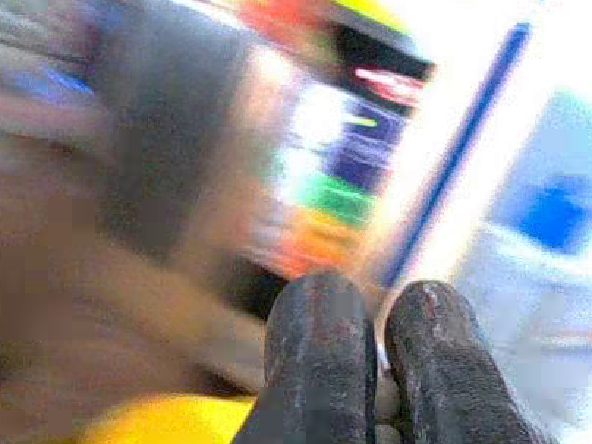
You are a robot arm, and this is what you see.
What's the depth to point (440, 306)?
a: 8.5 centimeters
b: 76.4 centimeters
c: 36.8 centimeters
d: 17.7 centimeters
a
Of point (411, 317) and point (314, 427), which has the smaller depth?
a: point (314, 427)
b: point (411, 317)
a
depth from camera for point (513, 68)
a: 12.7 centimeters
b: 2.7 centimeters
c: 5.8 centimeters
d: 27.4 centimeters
d
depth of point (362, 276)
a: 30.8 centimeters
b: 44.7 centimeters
a
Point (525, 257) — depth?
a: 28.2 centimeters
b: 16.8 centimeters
a
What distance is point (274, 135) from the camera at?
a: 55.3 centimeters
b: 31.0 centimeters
b
